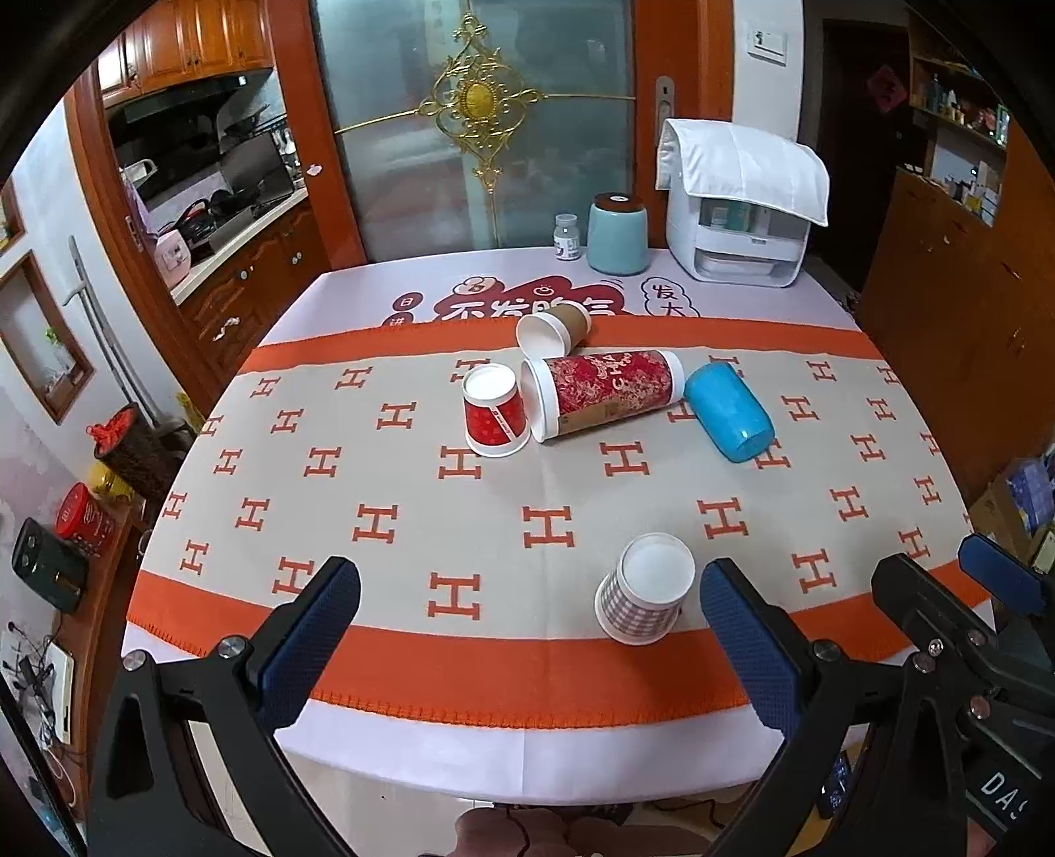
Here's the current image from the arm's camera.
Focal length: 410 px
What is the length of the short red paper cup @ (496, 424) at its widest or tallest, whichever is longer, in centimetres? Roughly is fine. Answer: Approximately 10 centimetres.
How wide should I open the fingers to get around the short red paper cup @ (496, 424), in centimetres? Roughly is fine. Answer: Approximately 6 centimetres.
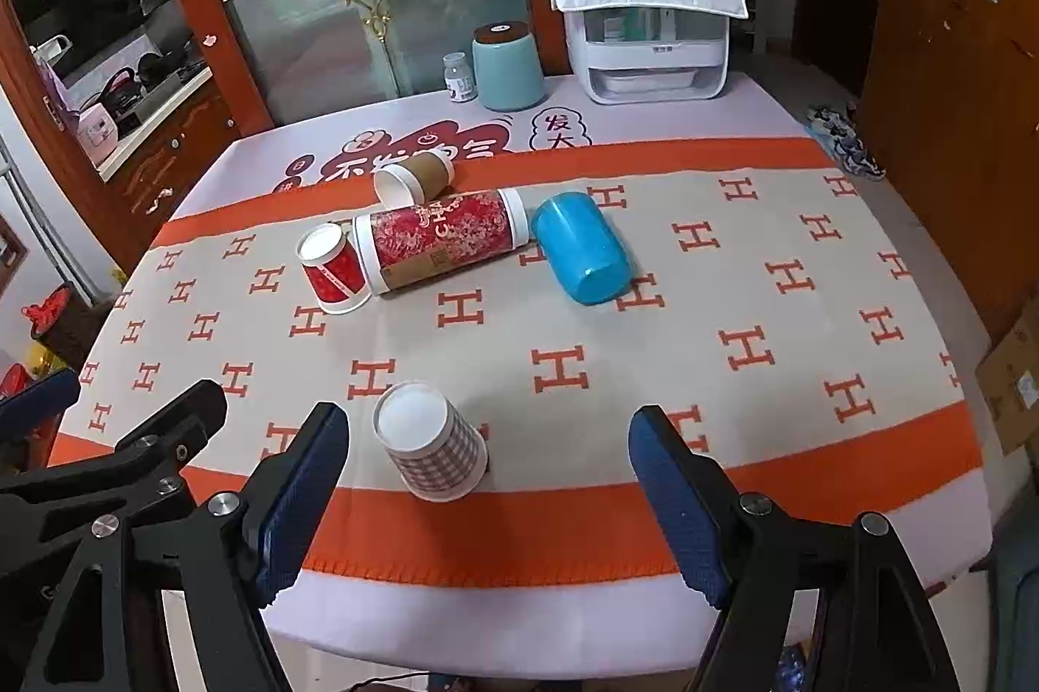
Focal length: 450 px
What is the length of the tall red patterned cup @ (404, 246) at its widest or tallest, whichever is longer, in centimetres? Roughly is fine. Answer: Approximately 17 centimetres.
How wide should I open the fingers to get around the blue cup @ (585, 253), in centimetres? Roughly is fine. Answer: Approximately 6 centimetres.
